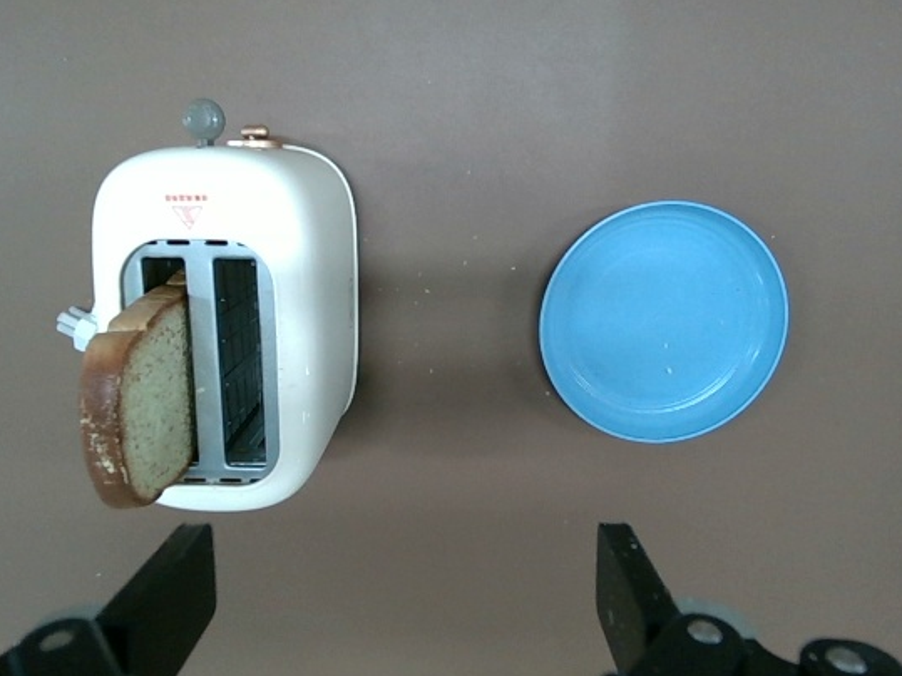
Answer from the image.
Fingertip proximity: the toaster at pixel (248, 213) or the blue plate at pixel (665, 313)? Reply in plain English.

My pick is the toaster.

Q: in the tool frame, how should the end effector translate to align with the bread slice at pixel (136, 384)? Reply in plain English.

About 0.147 meters left and 0.001 meters up.

How far is the bread slice at pixel (136, 384) beyond where the jaws currently end, along the gripper axis? Reply in plain English.

Close to 0.161 meters.

